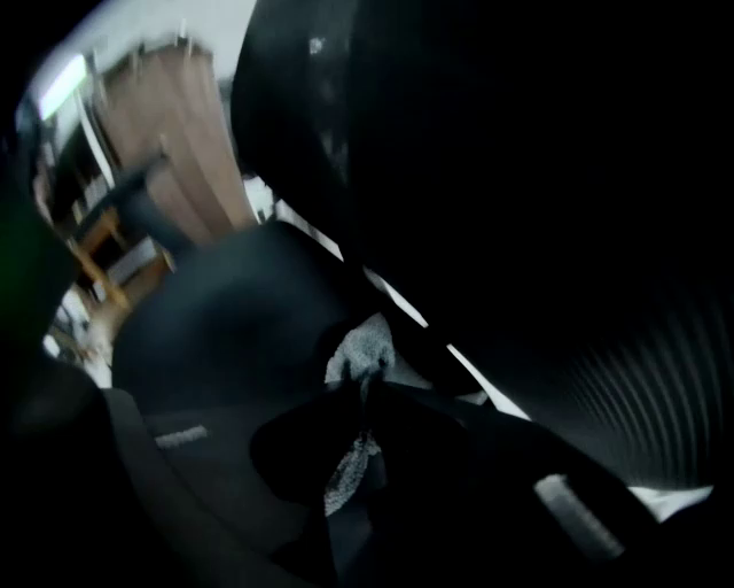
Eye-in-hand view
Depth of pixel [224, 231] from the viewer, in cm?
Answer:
50.9 cm.
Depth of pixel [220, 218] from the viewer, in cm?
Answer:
47.0 cm.
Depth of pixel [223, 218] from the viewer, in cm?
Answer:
47.3 cm.
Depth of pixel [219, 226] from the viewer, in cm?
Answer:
49.1 cm.
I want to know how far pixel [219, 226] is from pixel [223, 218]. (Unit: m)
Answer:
0.041 m.
